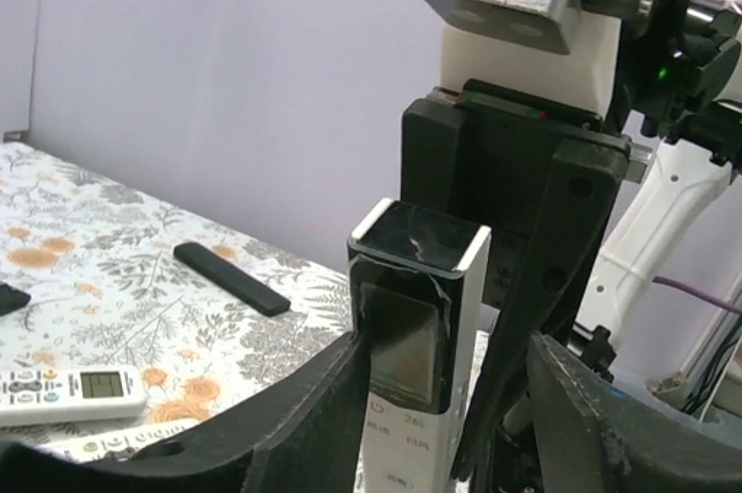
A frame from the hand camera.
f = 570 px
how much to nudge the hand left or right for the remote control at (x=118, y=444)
21.7 cm left
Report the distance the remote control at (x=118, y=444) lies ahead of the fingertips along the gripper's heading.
6.6 cm
